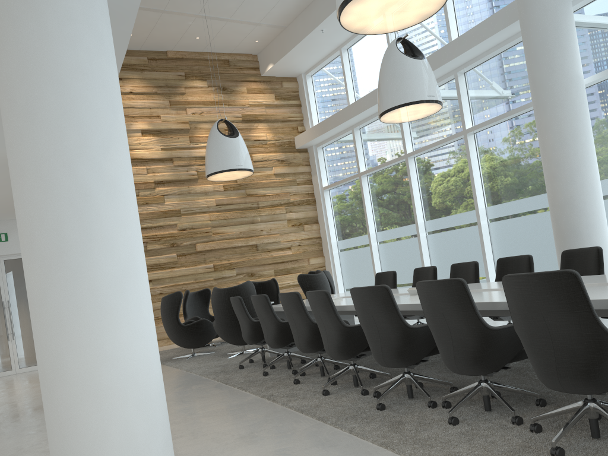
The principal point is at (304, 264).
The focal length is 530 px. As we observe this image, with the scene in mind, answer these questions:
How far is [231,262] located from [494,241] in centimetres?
600

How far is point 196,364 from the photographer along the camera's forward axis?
7.95 meters

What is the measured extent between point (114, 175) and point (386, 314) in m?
2.15

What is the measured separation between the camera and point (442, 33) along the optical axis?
9633 millimetres

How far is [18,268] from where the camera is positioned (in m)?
10.7

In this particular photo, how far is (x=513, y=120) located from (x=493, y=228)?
1.82 meters

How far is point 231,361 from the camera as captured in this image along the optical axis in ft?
25.6

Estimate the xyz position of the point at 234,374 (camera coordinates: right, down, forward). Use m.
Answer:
(-0.86, 1.38, 6.58)

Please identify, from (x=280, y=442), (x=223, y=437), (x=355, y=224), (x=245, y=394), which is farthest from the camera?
(x=355, y=224)

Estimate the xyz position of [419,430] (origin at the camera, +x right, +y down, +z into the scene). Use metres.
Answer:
(0.75, 1.09, 3.44)

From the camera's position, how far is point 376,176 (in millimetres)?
11756

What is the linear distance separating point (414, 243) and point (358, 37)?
4726 mm

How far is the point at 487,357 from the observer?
11.0ft

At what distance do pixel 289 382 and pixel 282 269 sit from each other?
24.6 feet

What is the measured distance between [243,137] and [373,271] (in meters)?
4.51

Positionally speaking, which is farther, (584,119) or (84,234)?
(584,119)

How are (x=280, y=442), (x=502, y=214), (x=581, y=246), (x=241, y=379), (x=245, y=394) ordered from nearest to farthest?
(x=280, y=442)
(x=245, y=394)
(x=241, y=379)
(x=581, y=246)
(x=502, y=214)

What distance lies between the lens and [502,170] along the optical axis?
8862mm

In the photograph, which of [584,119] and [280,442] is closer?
[280,442]

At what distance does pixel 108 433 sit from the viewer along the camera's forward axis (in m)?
2.77

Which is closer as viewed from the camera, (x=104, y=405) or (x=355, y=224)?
(x=104, y=405)

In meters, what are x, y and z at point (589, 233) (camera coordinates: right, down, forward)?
(3.69, -0.40, 6.81)

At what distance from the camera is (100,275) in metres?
2.81
